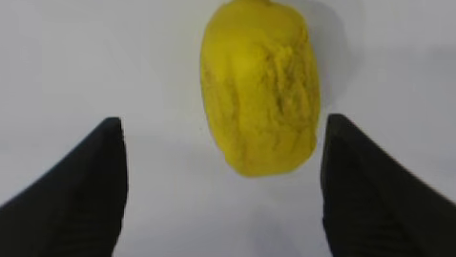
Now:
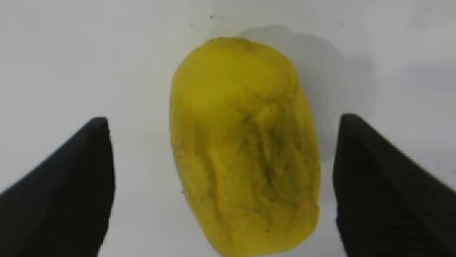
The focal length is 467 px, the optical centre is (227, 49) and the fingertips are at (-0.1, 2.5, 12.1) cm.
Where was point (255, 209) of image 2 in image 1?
[267, 130]
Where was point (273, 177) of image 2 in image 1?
[283, 105]
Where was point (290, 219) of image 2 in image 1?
[294, 140]
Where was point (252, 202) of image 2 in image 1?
[266, 124]
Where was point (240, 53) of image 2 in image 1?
[263, 7]
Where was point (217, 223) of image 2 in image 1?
[236, 140]
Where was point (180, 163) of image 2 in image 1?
[208, 93]
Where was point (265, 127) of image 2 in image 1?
[281, 65]
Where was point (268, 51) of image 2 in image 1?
[285, 7]
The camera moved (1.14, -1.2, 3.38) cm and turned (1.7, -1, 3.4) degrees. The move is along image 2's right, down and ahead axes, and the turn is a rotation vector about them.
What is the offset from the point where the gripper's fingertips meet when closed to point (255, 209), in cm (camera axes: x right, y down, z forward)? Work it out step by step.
Same point in image 1: (267, 130)
Lens distortion: small
With the camera's turn undone = (267, 130) rotated by (-1.7, 1, -3.4) degrees = (281, 142)
Shift in y = 142 - 209 = -67 px
Pixels from centre = 142 - 49 = 93 px
Depth = (focal length * move down - pixels from centre * move ahead) / shift = (467 * (-1.2) - 93 * 3.38) / (-67) = (-560.4 - 314.34) / (-67) = -874.74 / (-67) = 13.1 cm
Right of the camera = (x - centre x) * depth / focal length = (255 - 227) * 13.1 / 467 = 0.8 cm
Down from the camera = (y - centre y) * depth / focal length = (209 - 49) * 13.1 / 467 = 4.5 cm
Offset = (right, down, depth) - fingertips = (0.8, 4.5, 13.1) - (-0.1, 2.5, 12.1) = (0.9, 2.0, 1.0) cm
Between the fingers? no
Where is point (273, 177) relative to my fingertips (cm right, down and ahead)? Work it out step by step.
Same point in image 1: (283, 105)
Lens distortion: small
With the camera's turn undone = (283, 105) rotated by (-1.7, 1, -3.4) degrees = (295, 116)
Shift in y = 116 - 177 = -61 px
Pixels from centre = 116 - 49 = 67 px
Depth = (focal length * move down - pixels from centre * move ahead) / shift = (467 * (-1.2) - 67 * 3.38) / (-61) = (-560.4 - 226.46) / (-61) = -786.86 / (-61) = 12.9 cm
Right of the camera = (x - centre x) * depth / focal length = (273 - 227) * 12.9 / 467 = 1.3 cm
Down from the camera = (y - centre y) * depth / focal length = (177 - 49) * 12.9 / 467 = 3.5 cm
Offset = (right, down, depth) - fingertips = (1.3, 3.5, 12.9) - (-0.1, 2.5, 12.1) = (1.4, 1.0, 0.8) cm
Between the fingers? maybe
